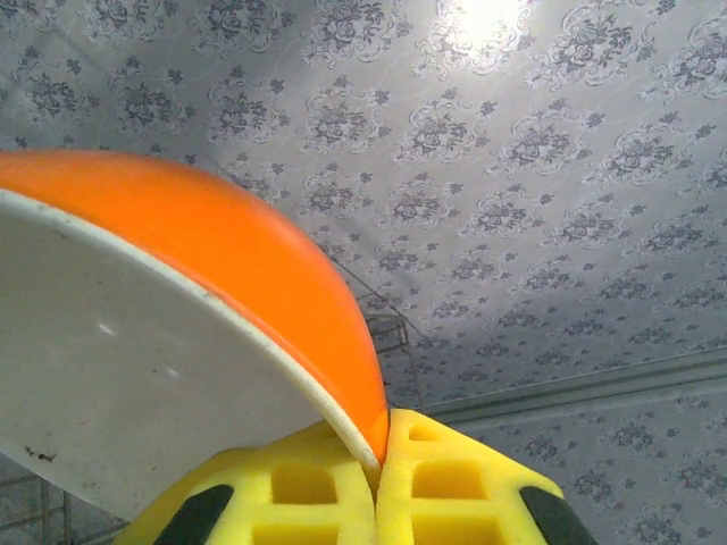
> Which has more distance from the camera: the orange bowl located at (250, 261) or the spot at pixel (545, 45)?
spot at pixel (545, 45)
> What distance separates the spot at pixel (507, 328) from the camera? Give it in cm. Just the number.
60.1
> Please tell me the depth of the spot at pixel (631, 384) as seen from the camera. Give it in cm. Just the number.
63.0
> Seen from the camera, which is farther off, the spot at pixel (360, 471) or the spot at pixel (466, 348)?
spot at pixel (466, 348)
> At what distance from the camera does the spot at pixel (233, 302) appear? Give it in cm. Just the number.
6.1
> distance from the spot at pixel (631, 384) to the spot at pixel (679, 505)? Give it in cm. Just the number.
15.5
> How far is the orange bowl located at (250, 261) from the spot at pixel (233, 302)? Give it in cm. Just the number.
1.1
